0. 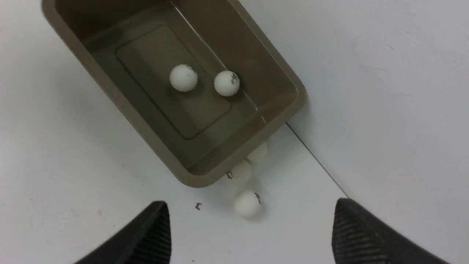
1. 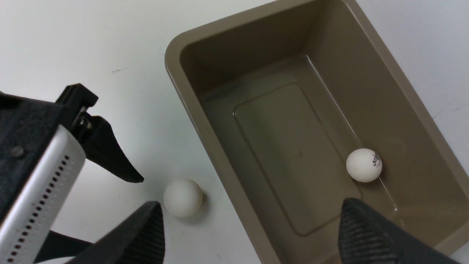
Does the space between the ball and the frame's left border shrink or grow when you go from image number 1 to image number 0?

Shrink.

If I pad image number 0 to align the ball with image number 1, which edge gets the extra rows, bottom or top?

Top.

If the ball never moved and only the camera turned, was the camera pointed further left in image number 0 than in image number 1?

No.

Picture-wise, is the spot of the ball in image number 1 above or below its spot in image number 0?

Below.

